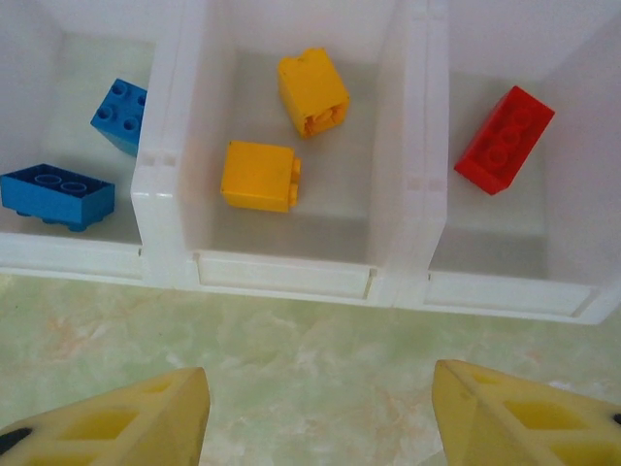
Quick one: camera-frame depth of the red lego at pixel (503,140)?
It's about 23.9 cm away.

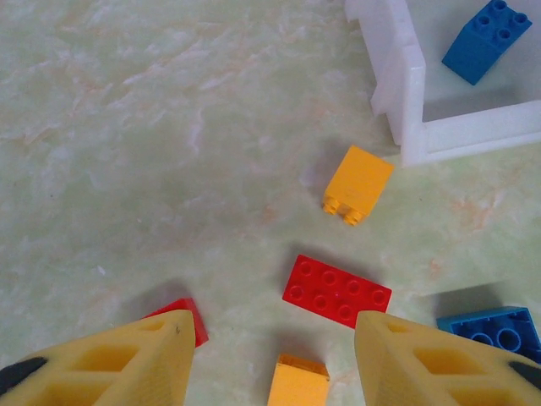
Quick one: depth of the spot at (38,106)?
It's about 28.8 cm away.

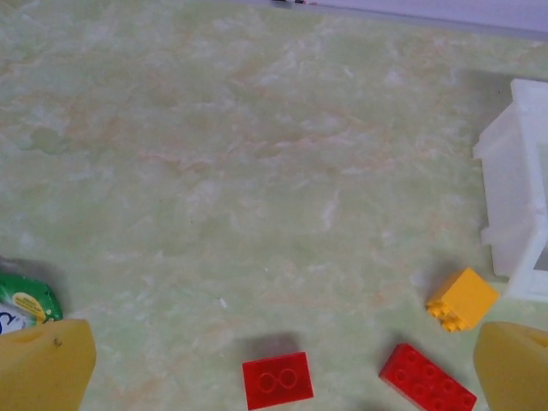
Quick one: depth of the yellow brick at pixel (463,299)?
It's about 30.1 cm away.

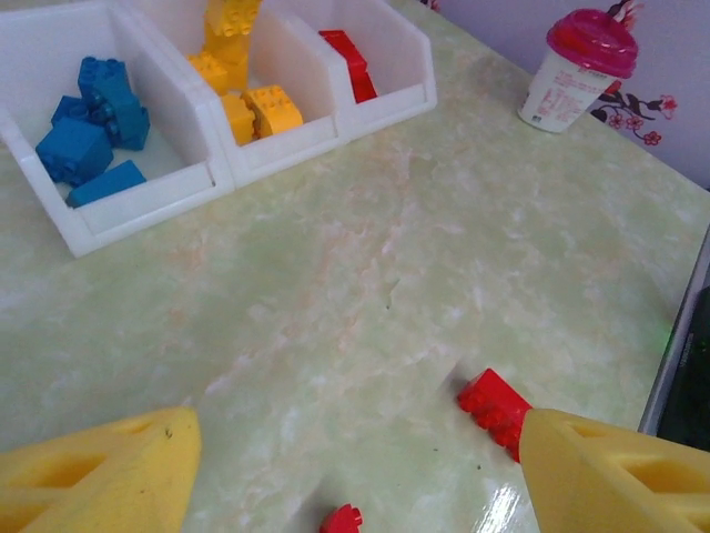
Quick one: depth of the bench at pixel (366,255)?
It's about 36.8 cm away.

